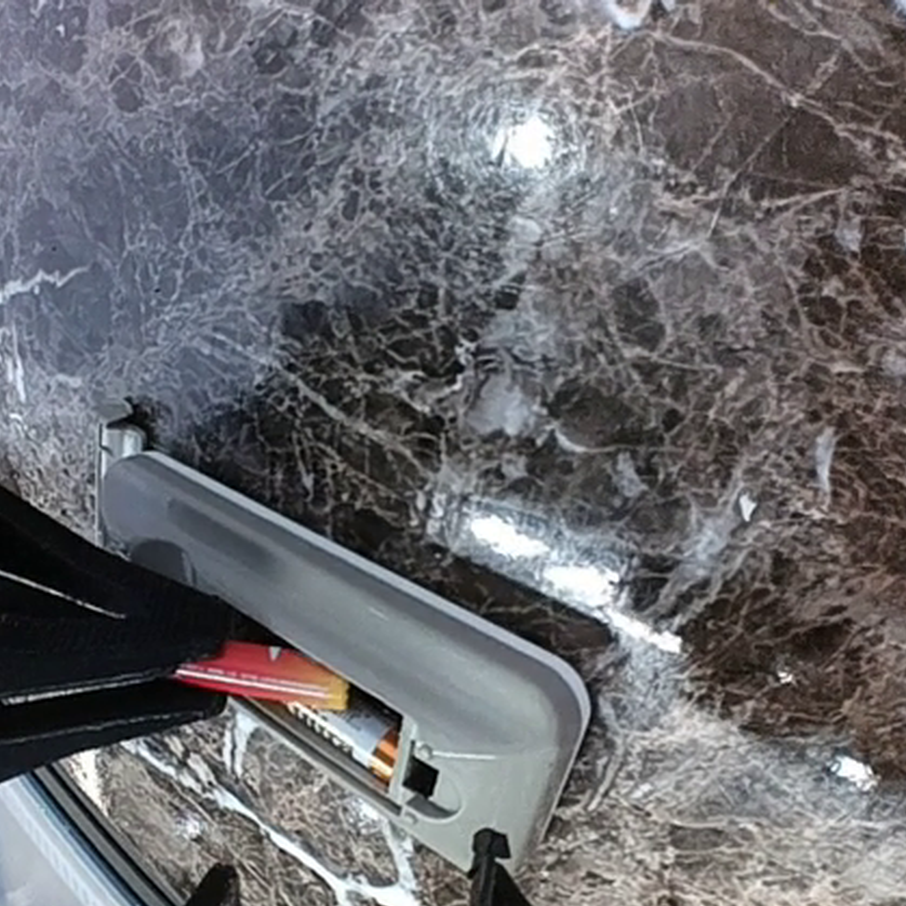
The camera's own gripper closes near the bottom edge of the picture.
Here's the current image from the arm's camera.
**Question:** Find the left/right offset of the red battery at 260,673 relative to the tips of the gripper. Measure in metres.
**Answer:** Left 0.018 m.

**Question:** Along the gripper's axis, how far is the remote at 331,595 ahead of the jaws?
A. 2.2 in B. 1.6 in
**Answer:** A

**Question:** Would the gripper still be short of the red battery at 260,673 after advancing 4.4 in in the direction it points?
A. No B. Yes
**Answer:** A

